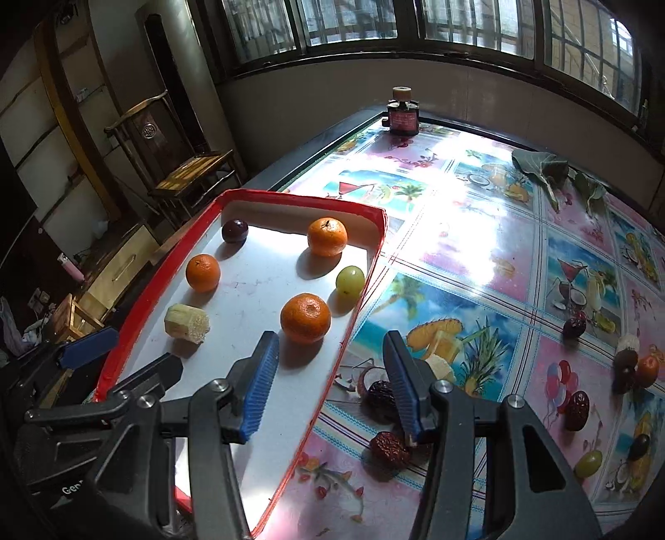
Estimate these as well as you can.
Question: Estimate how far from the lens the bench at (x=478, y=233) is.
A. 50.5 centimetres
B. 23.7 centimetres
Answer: B. 23.7 centimetres

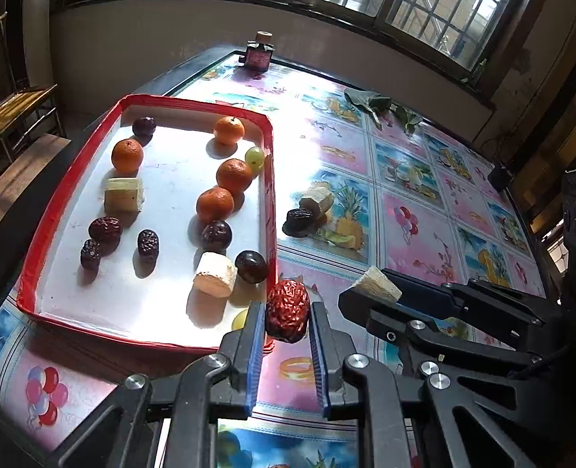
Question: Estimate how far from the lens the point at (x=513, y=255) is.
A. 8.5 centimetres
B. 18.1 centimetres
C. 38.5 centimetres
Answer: C. 38.5 centimetres

